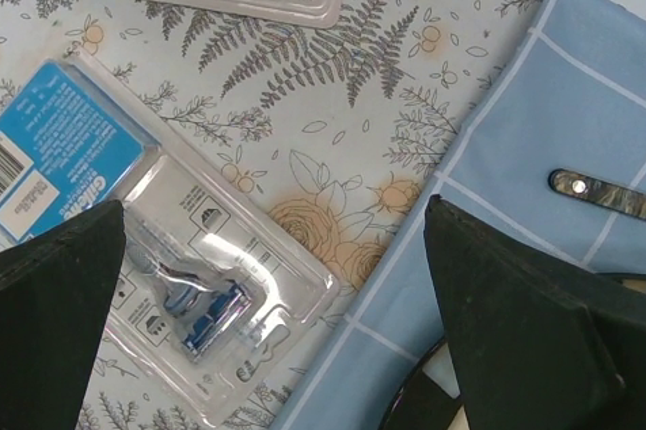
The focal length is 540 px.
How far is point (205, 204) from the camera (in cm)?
27.7
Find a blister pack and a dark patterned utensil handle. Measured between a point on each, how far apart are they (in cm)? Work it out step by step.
Blister pack: at (219, 290), depth ≈ 26.8 cm
Dark patterned utensil handle: at (638, 205), depth ≈ 24.9 cm
Difference across the image ≈ 20.5 cm
Depth difference = 26.8 - 24.9 = 1.9 cm
Distance = √(difference across the image² + depth difference²) = √(20.5² + 1.9²) = 20.6 cm
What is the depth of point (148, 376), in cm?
27.6
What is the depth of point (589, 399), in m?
0.07
